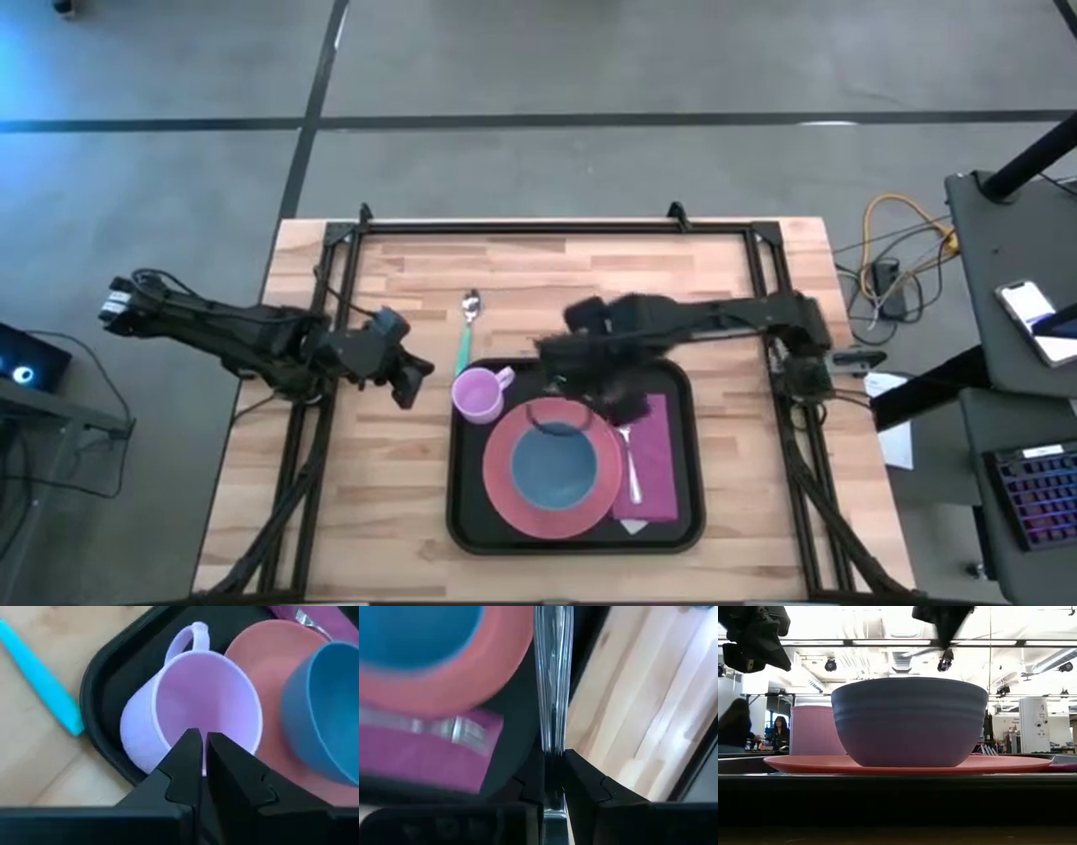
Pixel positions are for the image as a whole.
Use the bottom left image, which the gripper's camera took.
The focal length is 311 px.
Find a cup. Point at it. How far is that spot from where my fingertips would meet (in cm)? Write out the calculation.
Where the fingertips would meet: pixel (204, 742), depth ≈ 11.0 cm
Cup: pixel (196, 708), depth ≈ 25.5 cm
Ahead = object depth - fingertip depth = 25.5 - 11.0 = 14.5 cm
Right of the fingertips ≈ 0.7 cm
Down from the fingertips ≈ -0.2 cm
Distance = √(ahead² + right² + down²) = √(14.5² + 0.7² + (-0.2)²) = 14.5 cm
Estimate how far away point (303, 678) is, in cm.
28.5
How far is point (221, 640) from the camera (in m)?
0.36
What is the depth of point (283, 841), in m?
0.05
